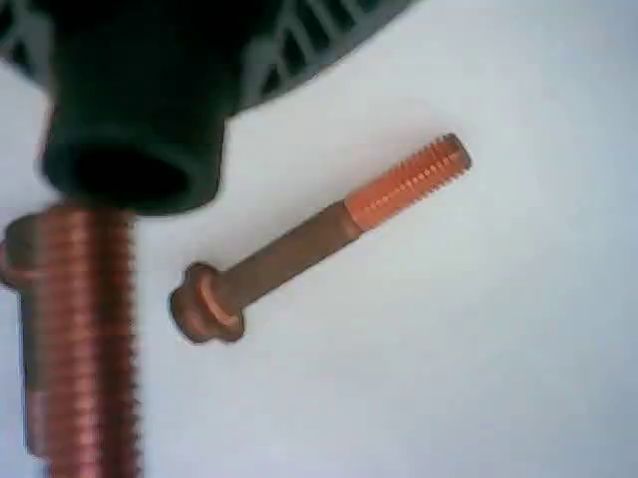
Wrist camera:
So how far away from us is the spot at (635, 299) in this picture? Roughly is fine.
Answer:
9 inches
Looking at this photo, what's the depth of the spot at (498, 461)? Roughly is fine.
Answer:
7 inches
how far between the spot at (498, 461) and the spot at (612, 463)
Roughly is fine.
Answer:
2 inches
